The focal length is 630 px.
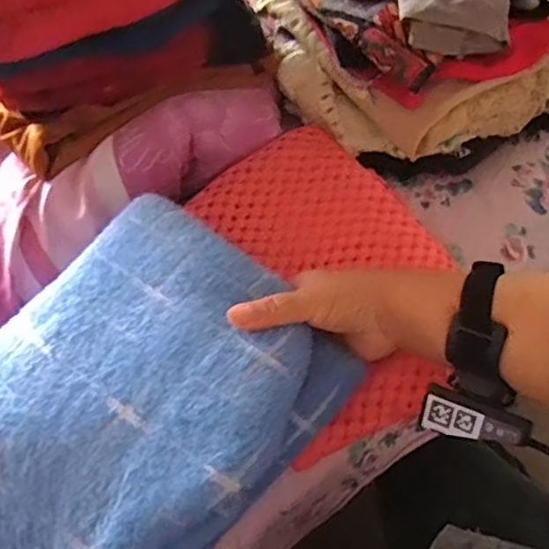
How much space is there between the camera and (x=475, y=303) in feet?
1.233

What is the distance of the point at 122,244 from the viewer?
46.3cm

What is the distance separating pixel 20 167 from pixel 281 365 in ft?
0.984

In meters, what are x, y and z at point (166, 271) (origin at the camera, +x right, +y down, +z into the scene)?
(-0.068, -0.001, 0.437)

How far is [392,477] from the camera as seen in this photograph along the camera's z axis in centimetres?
71.8

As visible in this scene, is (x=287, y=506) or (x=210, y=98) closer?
(x=287, y=506)

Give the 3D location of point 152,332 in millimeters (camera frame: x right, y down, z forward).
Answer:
(-74, 37, 417)

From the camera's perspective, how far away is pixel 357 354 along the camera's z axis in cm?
44.0

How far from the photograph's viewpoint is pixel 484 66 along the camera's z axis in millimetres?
500

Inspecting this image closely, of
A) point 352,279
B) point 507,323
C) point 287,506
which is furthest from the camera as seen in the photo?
point 287,506

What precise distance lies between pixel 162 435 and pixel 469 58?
365 millimetres

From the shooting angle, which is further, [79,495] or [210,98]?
[210,98]

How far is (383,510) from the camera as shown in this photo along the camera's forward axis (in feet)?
2.275

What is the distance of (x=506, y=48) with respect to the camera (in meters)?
0.503

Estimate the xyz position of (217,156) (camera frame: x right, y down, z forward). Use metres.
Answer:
(-0.045, -0.103, 0.570)

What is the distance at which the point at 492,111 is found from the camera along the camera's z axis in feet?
1.684

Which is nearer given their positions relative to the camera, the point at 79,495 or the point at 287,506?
the point at 79,495

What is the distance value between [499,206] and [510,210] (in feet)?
0.033

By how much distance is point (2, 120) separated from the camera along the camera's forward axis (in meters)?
0.568

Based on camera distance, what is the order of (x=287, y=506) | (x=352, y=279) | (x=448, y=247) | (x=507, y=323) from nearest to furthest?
(x=507, y=323)
(x=352, y=279)
(x=287, y=506)
(x=448, y=247)

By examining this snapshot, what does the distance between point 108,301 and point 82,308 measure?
0.056 ft

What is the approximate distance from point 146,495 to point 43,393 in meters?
0.093

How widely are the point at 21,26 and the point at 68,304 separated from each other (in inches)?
7.07
